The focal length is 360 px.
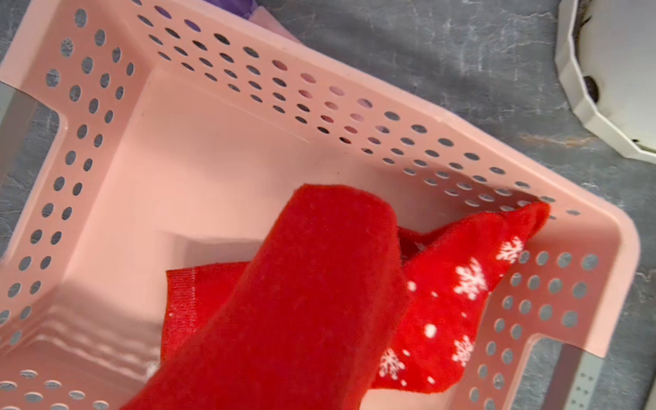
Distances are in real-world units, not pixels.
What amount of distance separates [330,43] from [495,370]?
0.23 m

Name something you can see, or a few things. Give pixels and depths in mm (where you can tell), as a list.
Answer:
- pink basket (104, 324): 218 mm
- red sock (270, 340)

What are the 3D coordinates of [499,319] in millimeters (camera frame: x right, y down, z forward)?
(111, 70, 232)

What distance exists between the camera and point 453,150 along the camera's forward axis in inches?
7.56

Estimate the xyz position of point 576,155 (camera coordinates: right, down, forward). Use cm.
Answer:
(18.0, -3.2, 27.4)

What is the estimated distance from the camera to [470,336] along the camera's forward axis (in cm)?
19.4

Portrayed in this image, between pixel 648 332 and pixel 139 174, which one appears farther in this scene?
pixel 648 332

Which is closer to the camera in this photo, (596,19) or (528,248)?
(528,248)

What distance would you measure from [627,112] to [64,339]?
15.47 inches

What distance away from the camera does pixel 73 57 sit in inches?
6.84

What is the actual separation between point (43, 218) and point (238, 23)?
0.14m

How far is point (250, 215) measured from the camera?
237mm

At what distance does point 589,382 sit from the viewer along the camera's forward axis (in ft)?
0.56

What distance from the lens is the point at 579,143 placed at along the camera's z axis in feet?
0.91

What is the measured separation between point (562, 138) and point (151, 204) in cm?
29.2

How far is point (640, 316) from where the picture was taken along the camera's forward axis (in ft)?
0.88

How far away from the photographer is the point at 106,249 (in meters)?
0.22

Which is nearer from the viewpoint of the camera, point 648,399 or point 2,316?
point 2,316
